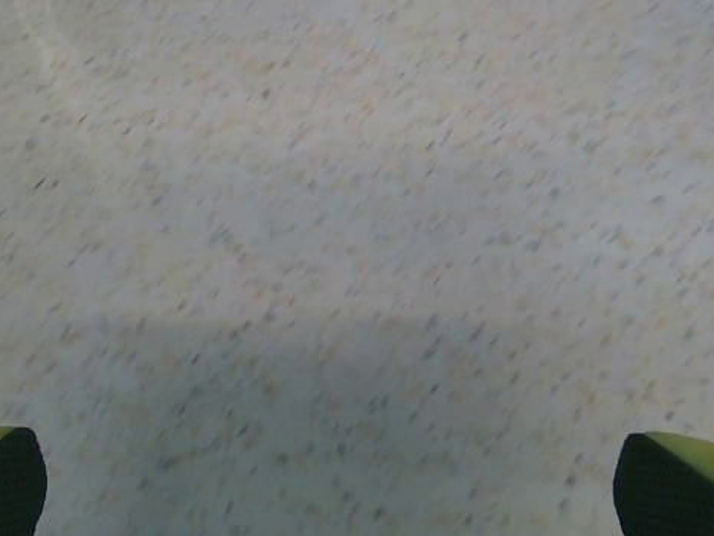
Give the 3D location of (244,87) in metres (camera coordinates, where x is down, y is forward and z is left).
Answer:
(-0.081, 0.261, 0.050)

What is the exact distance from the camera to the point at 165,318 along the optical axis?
0.199 m

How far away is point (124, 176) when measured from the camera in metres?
0.234

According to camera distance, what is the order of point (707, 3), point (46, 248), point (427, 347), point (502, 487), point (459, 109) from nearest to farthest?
point (502, 487)
point (427, 347)
point (46, 248)
point (459, 109)
point (707, 3)

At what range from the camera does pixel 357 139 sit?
0.241 metres

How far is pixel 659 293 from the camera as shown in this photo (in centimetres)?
20.0

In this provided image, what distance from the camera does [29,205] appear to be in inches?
8.94

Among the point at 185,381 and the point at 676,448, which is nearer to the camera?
the point at 676,448

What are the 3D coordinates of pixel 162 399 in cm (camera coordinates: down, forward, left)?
(4.1, 18.3, 6.1)

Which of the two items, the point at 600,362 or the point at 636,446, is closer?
the point at 636,446

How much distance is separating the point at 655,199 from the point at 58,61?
270 mm

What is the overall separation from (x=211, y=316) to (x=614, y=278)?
0.444ft

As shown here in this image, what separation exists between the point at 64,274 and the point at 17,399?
47mm

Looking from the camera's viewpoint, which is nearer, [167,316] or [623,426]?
[623,426]

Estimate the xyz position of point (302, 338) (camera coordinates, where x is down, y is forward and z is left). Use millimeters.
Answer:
(23, 194, 18)

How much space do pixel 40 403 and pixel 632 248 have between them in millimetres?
203

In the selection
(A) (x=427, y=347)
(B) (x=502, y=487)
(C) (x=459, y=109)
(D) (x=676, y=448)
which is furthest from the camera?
(C) (x=459, y=109)

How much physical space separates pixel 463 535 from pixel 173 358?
10.1 centimetres

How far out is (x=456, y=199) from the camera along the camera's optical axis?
0.732ft

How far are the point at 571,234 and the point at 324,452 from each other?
0.374 ft

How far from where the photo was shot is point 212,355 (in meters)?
0.191

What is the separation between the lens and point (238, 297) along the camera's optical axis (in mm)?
202

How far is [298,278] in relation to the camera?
0.676 ft
